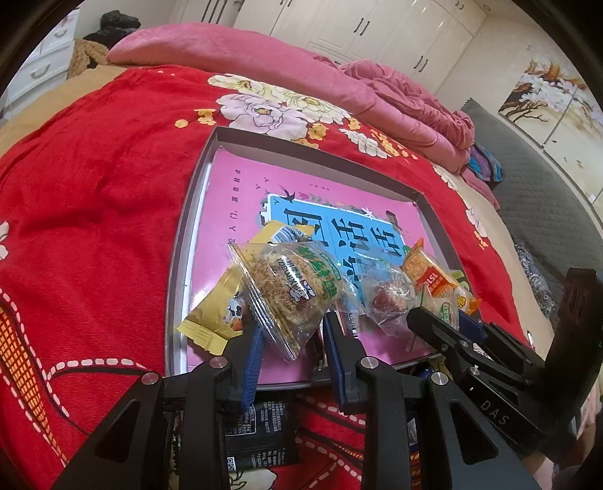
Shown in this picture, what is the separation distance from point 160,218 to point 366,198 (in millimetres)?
235

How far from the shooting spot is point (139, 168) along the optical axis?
0.531ft

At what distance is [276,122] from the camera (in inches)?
11.82

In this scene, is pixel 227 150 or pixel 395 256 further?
pixel 395 256

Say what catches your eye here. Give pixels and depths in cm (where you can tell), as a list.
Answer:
- box tray [196, 211]: 16.0 cm
- clear-wrapped floss cake [289, 288]
- yellow packet [216, 313]: 10.8 cm

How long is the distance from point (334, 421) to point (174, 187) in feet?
0.693

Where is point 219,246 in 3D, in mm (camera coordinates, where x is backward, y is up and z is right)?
(-159, 9, -55)

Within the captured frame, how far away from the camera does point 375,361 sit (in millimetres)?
76

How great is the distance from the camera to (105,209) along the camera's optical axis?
0.445 feet

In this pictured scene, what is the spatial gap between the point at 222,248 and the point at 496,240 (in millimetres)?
815

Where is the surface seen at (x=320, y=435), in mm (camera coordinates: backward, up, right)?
(-113, -110, 15)

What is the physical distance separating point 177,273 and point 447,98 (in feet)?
9.947

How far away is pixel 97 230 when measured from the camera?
129mm

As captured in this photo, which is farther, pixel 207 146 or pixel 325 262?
pixel 207 146

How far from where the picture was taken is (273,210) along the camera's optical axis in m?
0.202

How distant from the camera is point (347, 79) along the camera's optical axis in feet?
1.728

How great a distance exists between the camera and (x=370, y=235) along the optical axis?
0.238 m

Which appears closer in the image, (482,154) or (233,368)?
(233,368)
